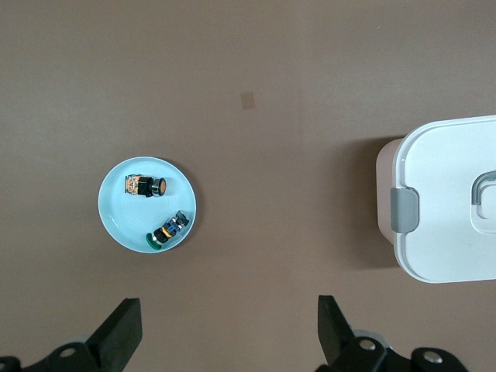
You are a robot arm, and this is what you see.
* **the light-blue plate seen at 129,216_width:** 183 mm
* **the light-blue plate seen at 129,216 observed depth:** 580 mm
